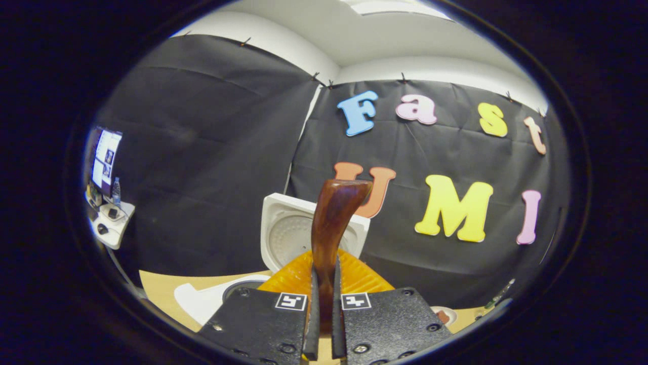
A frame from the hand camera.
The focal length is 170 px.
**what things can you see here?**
a black gripper, a glossy brown wooden handle, a white tray-like thing, colorful letters, black curtains, and a screen off to the left.

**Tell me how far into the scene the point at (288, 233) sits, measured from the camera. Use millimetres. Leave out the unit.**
352

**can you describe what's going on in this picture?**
a fisheye view shows a black gripper holding a shiny brown wooden handle over a table, with black cloth and colorful letters on the wall behind it.

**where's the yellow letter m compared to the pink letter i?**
the yellow m is just to the left of the pink i, on the black cloth.

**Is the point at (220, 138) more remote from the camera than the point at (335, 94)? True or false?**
False.

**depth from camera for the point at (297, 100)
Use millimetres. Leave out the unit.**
1056

